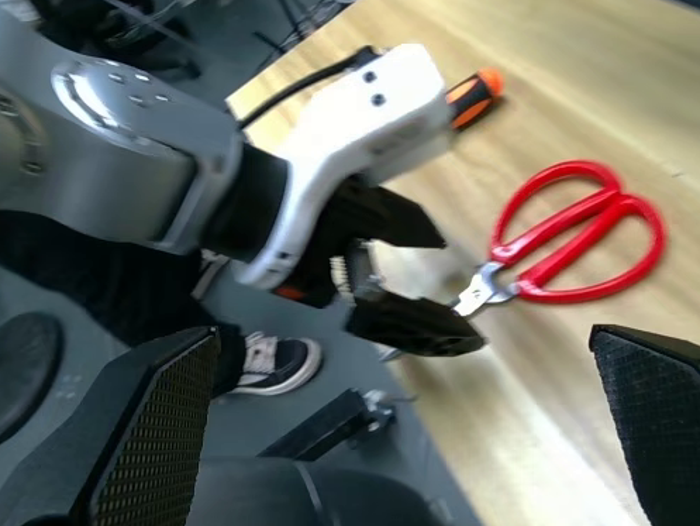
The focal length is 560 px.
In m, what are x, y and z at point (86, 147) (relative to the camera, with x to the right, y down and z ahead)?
(-0.083, -0.036, 0.176)

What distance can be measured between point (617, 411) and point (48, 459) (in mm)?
88

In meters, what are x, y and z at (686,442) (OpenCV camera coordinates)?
(0.046, 0.025, 0.075)

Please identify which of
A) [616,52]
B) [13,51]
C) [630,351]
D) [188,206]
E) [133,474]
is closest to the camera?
[133,474]

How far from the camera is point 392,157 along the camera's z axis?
0.217 meters

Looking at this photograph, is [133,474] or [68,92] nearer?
[133,474]

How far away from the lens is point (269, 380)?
135.0 centimetres

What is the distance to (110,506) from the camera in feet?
0.197

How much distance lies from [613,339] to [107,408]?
8.2cm

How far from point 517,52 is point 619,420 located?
1.235ft

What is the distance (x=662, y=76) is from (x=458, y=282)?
0.179m

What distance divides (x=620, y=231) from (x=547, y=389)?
9.7 centimetres

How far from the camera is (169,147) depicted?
0.190 metres

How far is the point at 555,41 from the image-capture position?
0.404 meters

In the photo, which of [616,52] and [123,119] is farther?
[616,52]

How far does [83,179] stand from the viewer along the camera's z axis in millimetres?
183

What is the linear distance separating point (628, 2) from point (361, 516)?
1.416 feet

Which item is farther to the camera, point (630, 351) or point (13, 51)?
point (13, 51)

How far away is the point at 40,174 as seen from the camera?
0.179 metres

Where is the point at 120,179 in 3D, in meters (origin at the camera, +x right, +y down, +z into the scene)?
(-0.076, -0.027, 0.185)

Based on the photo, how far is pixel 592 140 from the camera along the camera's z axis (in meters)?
0.341

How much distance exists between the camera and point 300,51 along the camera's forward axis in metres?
0.572

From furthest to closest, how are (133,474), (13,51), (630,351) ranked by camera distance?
(13,51) > (630,351) > (133,474)
